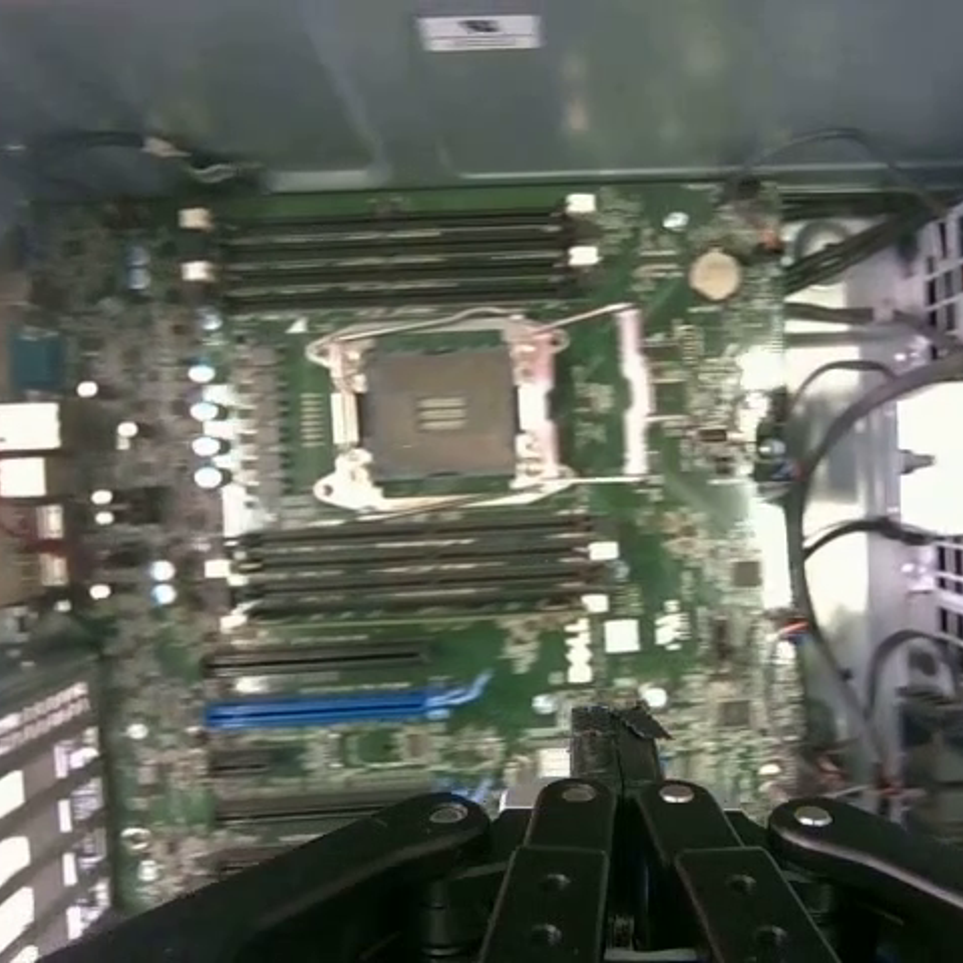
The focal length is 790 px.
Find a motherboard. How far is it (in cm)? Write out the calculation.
Pixel: (422, 500)
Endpoints: (73, 559), (777, 510)
Apparent size = √((777 − 73)² + (559 − 510)²) = 706 px
Physical size ≈ 28.2 cm
Distance = focal length × physical size ÷ apparent size = 790 × 28.2 ÷ 706 = 31.6 cm
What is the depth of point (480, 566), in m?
0.32
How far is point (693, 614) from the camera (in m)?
0.33
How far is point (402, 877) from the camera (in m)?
0.09
